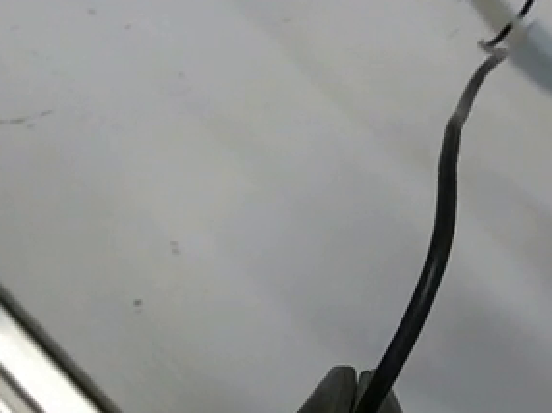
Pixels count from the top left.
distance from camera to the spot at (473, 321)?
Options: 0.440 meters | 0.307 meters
0.440 meters
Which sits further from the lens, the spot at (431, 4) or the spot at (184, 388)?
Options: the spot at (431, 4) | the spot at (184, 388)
the spot at (431, 4)
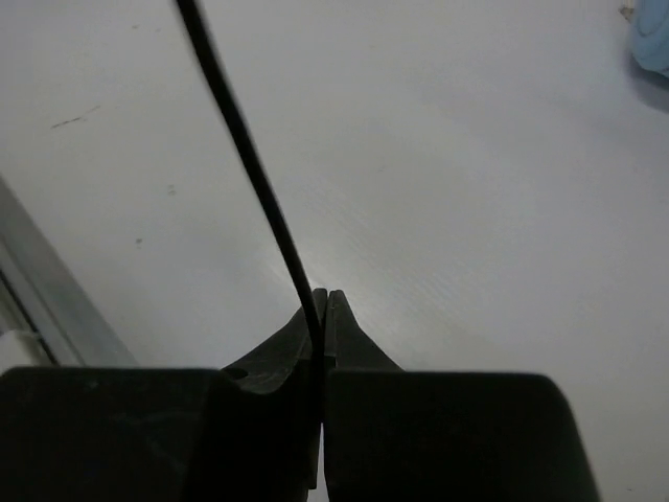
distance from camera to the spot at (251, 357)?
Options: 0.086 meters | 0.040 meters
0.086 meters
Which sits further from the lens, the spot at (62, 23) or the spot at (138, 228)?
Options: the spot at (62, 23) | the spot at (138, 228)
the spot at (62, 23)
